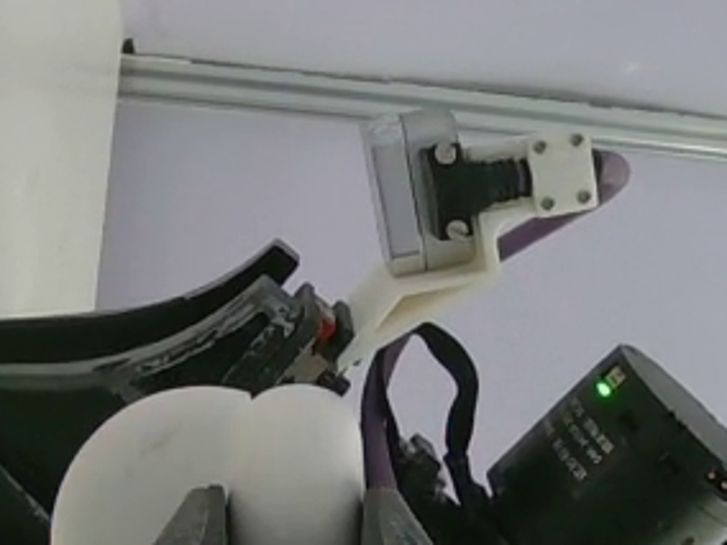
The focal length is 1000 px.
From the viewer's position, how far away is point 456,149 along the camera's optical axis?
9.90 inches

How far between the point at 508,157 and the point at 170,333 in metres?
0.119

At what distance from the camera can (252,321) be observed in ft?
0.739

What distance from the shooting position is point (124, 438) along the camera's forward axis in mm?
155

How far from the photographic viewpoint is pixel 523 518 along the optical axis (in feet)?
0.868

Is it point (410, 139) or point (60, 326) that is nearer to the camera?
point (410, 139)

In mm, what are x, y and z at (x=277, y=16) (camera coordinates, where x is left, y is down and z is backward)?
(71, -206, -835)

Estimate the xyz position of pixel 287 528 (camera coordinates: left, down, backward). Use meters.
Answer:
(0.010, 0.035, -0.135)

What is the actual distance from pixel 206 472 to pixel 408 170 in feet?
0.410

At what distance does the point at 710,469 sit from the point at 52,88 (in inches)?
17.31

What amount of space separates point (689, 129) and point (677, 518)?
0.764 m

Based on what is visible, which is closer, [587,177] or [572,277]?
[587,177]

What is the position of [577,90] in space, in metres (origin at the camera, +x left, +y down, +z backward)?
(-0.191, -0.161, -0.930)

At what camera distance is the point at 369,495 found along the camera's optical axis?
137mm

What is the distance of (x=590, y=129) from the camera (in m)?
0.942

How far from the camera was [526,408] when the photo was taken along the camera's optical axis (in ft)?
2.929

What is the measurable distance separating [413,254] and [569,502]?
0.076m

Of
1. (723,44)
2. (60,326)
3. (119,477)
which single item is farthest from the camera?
(723,44)

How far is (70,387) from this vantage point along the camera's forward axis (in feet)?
0.759

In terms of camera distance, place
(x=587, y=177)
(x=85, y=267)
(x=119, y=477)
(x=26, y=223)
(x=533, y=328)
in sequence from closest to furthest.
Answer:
(x=119, y=477) < (x=587, y=177) < (x=26, y=223) < (x=85, y=267) < (x=533, y=328)

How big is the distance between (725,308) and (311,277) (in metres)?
0.387

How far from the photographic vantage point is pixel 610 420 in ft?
0.837

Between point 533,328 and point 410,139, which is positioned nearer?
point 410,139
